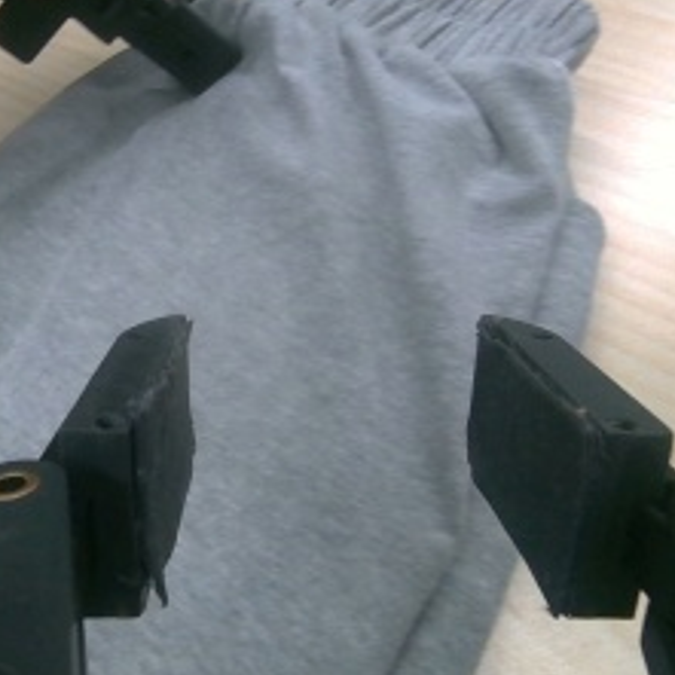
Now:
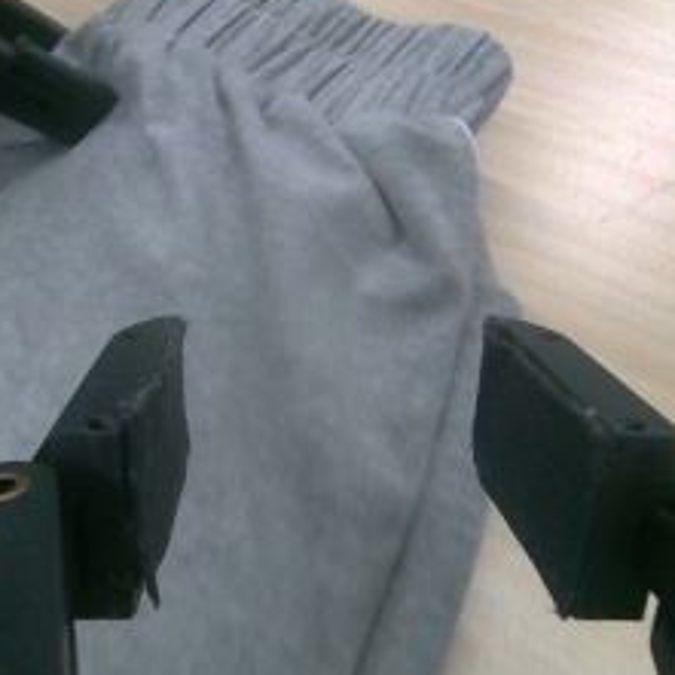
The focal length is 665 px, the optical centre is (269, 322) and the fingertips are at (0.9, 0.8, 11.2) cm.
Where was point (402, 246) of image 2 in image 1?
[504, 165]
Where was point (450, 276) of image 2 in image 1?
[548, 185]
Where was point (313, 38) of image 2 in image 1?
[421, 1]
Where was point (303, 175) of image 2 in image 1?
[422, 103]
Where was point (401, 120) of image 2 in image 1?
[507, 60]
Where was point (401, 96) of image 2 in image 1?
[503, 45]
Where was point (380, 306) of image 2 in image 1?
[485, 210]
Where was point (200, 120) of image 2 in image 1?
[324, 64]
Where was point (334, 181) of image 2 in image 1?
[447, 109]
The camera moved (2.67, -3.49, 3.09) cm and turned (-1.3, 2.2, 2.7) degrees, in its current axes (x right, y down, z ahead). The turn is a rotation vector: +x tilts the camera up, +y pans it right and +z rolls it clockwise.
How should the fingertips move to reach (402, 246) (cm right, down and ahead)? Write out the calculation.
Same point in image 1: (504, 165)
Lens distortion: small
Corrected for the turn = (504, 165) rotated by (1.3, -2.2, -2.7) degrees = (469, 141)
Disparity in y = 141 - 246 = -105 px
Pixels from centre = 141 - 322 = -181 px
Depth = (focal length * move down - pixels from centre * move ahead) / disparity = (665 * (-3.49) - (-181) * 3.09) / (-105) = (-2320.85 - (-559.29)) / (-105) = -1761.56 / (-105) = 16.8 cm
Right of the camera = (x - centre x) * depth / focal length = (402 - 269) * 16.8 / 665 = 3.4 cm
Down from the camera = (y - centre y) * depth / focal length = (246 - 322) * 16.8 / 665 = -1.9 cm
Offset = (right, down, depth) - fingertips = (3.4, -1.9, 16.8) - (0.9, 0.8, 11.2) = (2.5, -2.7, 5.6) cm
Would closing now pinch that exact spot? no
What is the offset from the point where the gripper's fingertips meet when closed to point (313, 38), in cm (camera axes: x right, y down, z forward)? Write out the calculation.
Same point in image 1: (421, 1)
Lens distortion: small
Corrected for the turn = (421, 1) rotated by (1.3, -2.2, -2.7) degrees = (380, -22)
Disparity in x = 380 - 313 = 67 px
Pixels from centre = 380 - 269 = 111 px
Depth = (focal length * move right - pixels from centre * move ahead) / disparity = (665 * 2.67 - 111 * 3.09) / 67 = (1775.55 - 342.99) / 67 = 1432.56 / 67 = 21.4 cm
Right of the camera = (x - centre x) * depth / focal length = (313 - 269) * 21.4 / 665 = 1.4 cm
Down from the camera = (y - centre y) * depth / focal length = (38 - 322) * 21.4 / 665 = -9.1 cm
Offset = (right, down, depth) - fingertips = (1.4, -9.1, 21.4) - (0.9, 0.8, 11.2) = (0.5, -9.9, 10.2) cm
Would closing now pinch that exact spot? no
